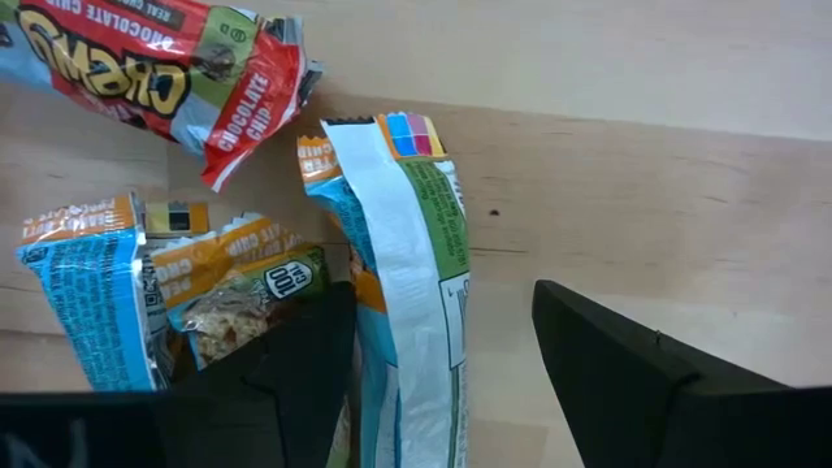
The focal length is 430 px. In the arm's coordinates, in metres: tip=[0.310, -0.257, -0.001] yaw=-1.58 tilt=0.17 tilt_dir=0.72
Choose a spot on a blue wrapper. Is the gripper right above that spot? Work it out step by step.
Blue wrapper: at (98, 293)
Where the gripper would land: (454, 304)
Gap right in the image ≈ -0.082 m
Gap up in the image ≈ 0.006 m
Image right, in the arm's axes = (cos(yaw), sin(yaw)) = (cos(-1.58), sin(-1.58)) = (-0.009, -1.000)
Image up, in the arm's axes = (-sin(yaw), cos(yaw)) = (1.000, -0.009)
Move = gap right * image right + gap up * image up = -0.082 * (-0.009, -1.000) + 0.006 * (1.000, -0.009) = (0.007, 0.082) m
New position = tip + move = (0.310, -0.257) + (0.007, 0.082) = (0.317, -0.175) m
Distance to move = sqrt(0.007^2 + 0.082^2) = 0.082 m
Lined up (within 0.02 m)? 0.082 >= 0.02, so no
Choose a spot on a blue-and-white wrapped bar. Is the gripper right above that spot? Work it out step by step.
Blue-and-white wrapped bar: at (410, 299)
Where the gripper would land: (454, 304)
Gap right in the image ≈ -0.009 m
Gap up in the image ≈ 0.010 m
Image right, in the arm's axes = (cos(yaw), sin(yaw)) = (cos(-1.58), sin(-1.58)) = (-0.009, -1.000)
Image up, in the arm's axes = (-sin(yaw), cos(yaw)) = (1.000, -0.009)
Move = gap right * image right + gap up * image up = -0.009 * (-0.009, -1.000) + 0.010 * (1.000, -0.009) = (0.010, 0.009) m
New position = tip + move = (0.310, -0.257) + (0.010, 0.009) = (0.320, -0.248) m
Distance to move = sqrt(0.010^2 + 0.009^2) = 0.013 m
Lined up (within 0.02 m)? 0.013 < 0.02, so yes
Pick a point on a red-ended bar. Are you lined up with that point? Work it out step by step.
Red-ended bar: at (170, 65)
Where the gripper would land: (454, 304)
Gap right in the image ≈ -0.056 m
Gap up in the image ≈ 0.055 m
Image right, in the arm's axes = (cos(yaw), sin(yaw)) = (cos(-1.58), sin(-1.58)) = (-0.009, -1.000)
Image up, in the arm's axes = (-sin(yaw), cos(yaw)) = (1.000, -0.009)
Move = gap right * image right + gap up * image up = -0.056 * (-0.009, -1.000) + 0.055 * (1.000, -0.009) = (0.056, 0.056) m
New position = tip + move = (0.310, -0.257) + (0.056, 0.056) = (0.366, -0.201) m
Distance to move = sqrt(0.056^2 + 0.056^2) = 0.079 m
Lined up (within 0.02 m)? 0.079 >= 0.02, so no
